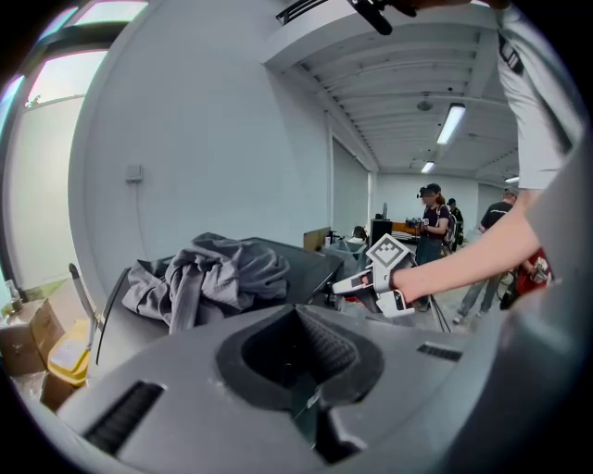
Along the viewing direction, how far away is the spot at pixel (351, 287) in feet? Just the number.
0.9
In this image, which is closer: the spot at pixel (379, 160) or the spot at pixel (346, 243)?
spot at pixel (346, 243)
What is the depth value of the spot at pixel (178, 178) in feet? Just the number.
1.9
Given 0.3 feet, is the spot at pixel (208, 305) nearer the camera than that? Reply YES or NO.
NO
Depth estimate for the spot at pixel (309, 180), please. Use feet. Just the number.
4.7
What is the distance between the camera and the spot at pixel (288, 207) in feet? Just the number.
4.1
